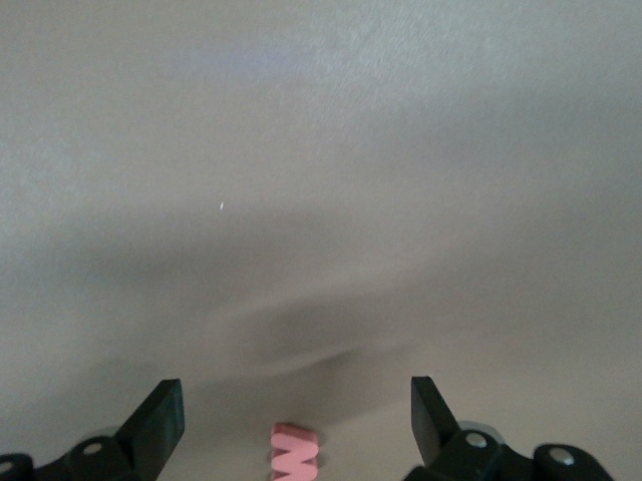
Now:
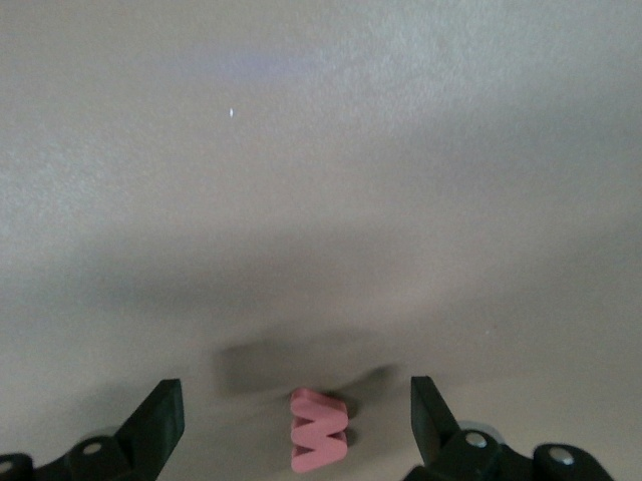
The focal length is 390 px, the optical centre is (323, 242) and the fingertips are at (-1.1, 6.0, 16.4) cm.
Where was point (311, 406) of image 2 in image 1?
[288, 438]
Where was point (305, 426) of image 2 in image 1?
[283, 455]
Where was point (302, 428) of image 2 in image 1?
[280, 457]
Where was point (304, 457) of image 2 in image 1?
[282, 479]
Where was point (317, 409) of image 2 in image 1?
[293, 441]
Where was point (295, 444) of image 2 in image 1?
[274, 469]
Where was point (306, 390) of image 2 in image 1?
[284, 425]
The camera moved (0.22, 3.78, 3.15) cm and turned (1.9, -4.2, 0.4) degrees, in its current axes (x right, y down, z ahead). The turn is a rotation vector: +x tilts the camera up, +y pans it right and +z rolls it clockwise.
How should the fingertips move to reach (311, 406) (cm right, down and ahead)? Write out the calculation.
Same point in image 1: (288, 438)
Lens distortion: small
With the camera's turn undone = (288, 438) rotated by (-1.9, 4.2, -0.4) degrees = (318, 454)
Disparity in y = 454 − 406 = 48 px
Pixels from centre = 454 − 242 = 212 px
Depth = (focal length × move down − pixels from centre × move ahead) ÷ disparity = (390 × 3.78 − 212 × 3.15) ÷ 48 = (1474.2 − 667.8) ÷ 48 = 806.4 ÷ 48 = 16.8 cm
Right of the camera = (x − centre x) × depth ÷ focal length = (311 − 323) × 16.8 ÷ 390 = -0.5 cm
Down from the camera = (y − centre y) × depth ÷ focal length = (406 − 242) × 16.8 ÷ 390 = 7.1 cm
Offset = (right, down, depth) − fingertips = (-0.5, 7.1, 16.8) − (-1.1, 6.0, 16.4) = (0.6, 1.1, 0.4) cm
Would the fingertips close on that exact spot? maybe
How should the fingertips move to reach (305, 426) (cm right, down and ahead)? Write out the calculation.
Same point in image 1: (283, 455)
Lens distortion: small
With the camera's turn undone = (283, 455) rotated by (-1.9, 4.2, -0.4) degrees = (313, 471)
Disparity in y = 471 − 426 = 45 px
Pixels from centre = 471 − 242 = 229 px
Depth = (focal length × move down − pixels from centre × move ahead) ÷ disparity = (390 × 3.78 − 229 × 3.15) ÷ 45 = (1474.2 − 721.35) ÷ 45 = 752.85 ÷ 45 = 16.7 cm
Right of the camera = (x − centre x) × depth ÷ focal length = (305 − 323) × 16.7 ÷ 390 = -0.8 cm
Down from the camera = (y − centre y) × depth ÷ focal length = (426 − 242) × 16.7 ÷ 390 = 7.9 cm
Offset = (right, down, depth) − fingertips = (-0.8, 7.9, 16.7) − (-1.1, 6.0, 16.4) = (0.3, 1.9, 0.3) cm
Would the fingertips close on that exact spot? no
